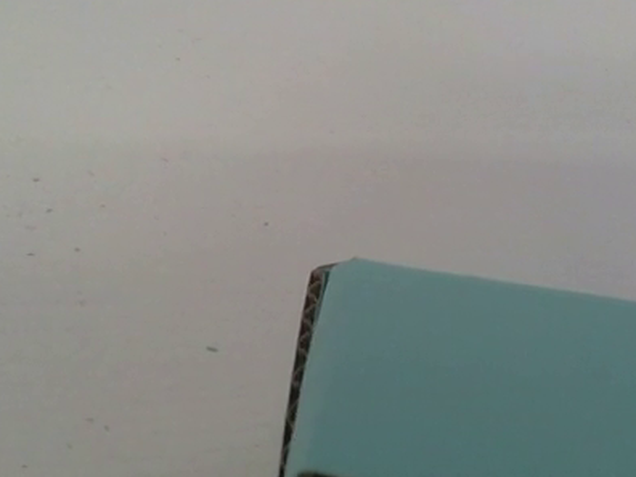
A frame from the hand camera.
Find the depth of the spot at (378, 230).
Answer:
Around 16.0 centimetres
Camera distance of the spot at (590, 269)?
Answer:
Around 16.3 centimetres
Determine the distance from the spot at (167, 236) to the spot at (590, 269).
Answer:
Around 10.7 centimetres
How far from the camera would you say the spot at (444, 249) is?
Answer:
Around 16.0 centimetres
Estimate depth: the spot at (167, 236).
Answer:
Around 15.3 centimetres
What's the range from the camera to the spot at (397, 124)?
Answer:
Around 17.4 centimetres
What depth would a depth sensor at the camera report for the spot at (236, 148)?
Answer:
Around 16.5 centimetres
